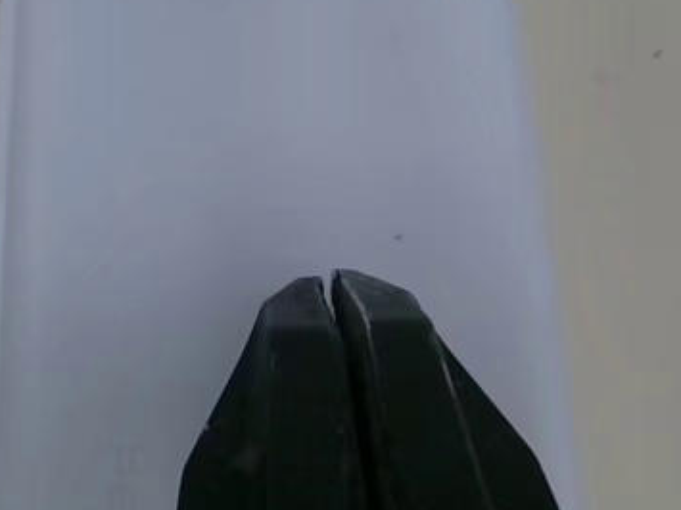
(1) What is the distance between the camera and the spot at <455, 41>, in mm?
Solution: I'd estimate 122 millimetres.
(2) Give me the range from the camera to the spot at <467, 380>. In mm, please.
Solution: That's 73 millimetres.
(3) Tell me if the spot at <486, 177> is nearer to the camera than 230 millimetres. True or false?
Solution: true
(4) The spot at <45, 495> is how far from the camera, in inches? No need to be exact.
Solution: The depth is 4 inches.
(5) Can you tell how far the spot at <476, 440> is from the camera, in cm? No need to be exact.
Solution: Around 7 centimetres.
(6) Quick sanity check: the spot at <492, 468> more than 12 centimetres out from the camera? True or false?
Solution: false
